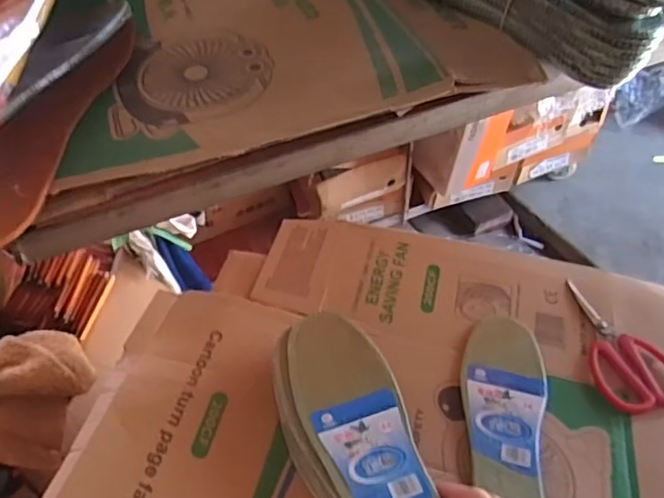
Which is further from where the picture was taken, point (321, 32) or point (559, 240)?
point (559, 240)

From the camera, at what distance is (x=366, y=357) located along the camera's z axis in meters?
0.535

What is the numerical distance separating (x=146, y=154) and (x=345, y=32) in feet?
0.600

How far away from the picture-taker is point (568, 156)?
4.267 feet

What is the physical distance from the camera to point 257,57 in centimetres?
43.8

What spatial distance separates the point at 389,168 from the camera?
3.505ft

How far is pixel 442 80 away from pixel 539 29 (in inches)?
3.61

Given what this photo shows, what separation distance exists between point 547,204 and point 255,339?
1.007 metres

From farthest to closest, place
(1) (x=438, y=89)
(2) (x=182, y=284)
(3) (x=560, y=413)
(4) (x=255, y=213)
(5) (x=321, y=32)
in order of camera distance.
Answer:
1. (4) (x=255, y=213)
2. (2) (x=182, y=284)
3. (3) (x=560, y=413)
4. (5) (x=321, y=32)
5. (1) (x=438, y=89)

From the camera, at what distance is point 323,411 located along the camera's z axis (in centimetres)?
49.7

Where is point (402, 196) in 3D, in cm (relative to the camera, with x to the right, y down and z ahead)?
(13.7, -10.8, 119.1)

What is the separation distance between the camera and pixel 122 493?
1.586 ft

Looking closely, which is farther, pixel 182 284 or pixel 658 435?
pixel 182 284

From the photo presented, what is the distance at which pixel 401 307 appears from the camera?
628 mm

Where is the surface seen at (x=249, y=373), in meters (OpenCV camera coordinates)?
(-0.079, 0.114, 0.558)

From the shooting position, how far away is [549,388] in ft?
1.852

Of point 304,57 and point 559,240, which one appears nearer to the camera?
point 304,57

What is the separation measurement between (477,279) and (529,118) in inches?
21.22

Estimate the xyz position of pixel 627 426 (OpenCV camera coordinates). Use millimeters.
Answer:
(254, 151, 547)

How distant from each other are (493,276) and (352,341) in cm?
20.1

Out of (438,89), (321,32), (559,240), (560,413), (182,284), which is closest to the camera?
(438,89)

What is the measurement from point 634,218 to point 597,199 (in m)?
0.086

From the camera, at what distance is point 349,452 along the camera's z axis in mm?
474
